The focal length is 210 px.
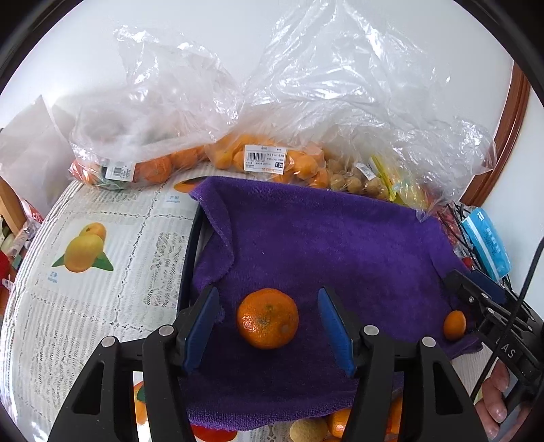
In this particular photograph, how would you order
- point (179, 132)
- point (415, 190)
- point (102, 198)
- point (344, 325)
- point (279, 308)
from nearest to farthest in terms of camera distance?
point (344, 325)
point (279, 308)
point (179, 132)
point (102, 198)
point (415, 190)

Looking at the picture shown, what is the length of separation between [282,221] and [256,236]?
1.45 inches

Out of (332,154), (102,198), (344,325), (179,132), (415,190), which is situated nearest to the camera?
(344,325)

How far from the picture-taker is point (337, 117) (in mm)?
204

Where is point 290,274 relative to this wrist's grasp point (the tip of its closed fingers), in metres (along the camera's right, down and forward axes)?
(0.020, -0.001, 0.054)

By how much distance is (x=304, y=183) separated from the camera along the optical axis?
27.5cm

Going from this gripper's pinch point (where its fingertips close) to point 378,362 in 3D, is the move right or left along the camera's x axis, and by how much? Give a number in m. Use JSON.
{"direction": "right", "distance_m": 0.038}

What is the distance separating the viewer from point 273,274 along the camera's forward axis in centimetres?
18.1

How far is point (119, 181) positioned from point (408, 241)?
0.386 m

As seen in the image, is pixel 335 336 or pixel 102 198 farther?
pixel 102 198

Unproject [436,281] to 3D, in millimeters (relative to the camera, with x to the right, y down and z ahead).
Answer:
(228, 61, 211)

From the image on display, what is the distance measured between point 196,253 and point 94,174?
178 millimetres

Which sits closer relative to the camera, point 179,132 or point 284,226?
point 179,132

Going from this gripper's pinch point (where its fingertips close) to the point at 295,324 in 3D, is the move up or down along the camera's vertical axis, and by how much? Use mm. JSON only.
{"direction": "down", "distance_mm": 24}

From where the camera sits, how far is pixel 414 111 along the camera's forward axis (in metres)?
0.094

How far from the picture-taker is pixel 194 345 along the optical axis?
7.3 cm

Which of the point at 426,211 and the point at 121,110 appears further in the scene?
the point at 426,211

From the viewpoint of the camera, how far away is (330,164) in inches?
11.17

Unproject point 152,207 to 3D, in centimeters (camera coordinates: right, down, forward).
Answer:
(-13.1, -3.2, 20.7)

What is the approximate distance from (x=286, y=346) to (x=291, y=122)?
0.226m

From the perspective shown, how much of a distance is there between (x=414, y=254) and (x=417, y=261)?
1.2cm

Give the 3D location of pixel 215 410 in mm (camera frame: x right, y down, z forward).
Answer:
(-28, 91, 78)

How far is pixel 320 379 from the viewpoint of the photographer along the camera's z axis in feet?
0.411

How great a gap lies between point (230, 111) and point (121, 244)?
0.527ft

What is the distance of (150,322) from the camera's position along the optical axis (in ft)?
0.434

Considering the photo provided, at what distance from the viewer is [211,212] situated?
181mm

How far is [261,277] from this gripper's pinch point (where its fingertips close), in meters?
0.047
